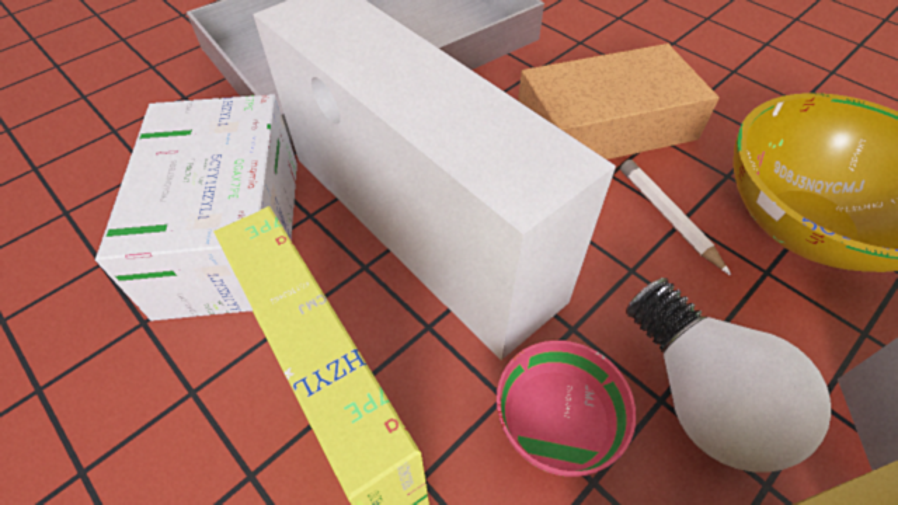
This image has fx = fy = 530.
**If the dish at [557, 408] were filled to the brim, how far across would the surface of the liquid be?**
about 0.056 m

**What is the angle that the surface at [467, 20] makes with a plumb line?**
about 90 deg

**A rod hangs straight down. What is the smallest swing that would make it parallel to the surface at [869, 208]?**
about 48 deg

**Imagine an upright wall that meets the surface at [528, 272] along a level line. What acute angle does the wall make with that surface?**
about 0 deg

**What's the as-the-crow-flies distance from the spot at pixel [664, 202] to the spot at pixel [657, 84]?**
about 0.081 m

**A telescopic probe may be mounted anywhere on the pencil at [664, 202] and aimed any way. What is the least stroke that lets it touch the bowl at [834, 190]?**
about 0.024 m

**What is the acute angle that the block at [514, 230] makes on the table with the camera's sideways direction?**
about 49 deg

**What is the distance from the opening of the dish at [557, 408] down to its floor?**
about 0.019 m

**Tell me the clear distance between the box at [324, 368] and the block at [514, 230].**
about 0.064 m

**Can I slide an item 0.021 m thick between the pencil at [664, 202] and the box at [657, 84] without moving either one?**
no

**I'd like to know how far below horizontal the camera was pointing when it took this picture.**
about 53 deg

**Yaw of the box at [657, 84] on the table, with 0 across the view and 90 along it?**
about 16 deg

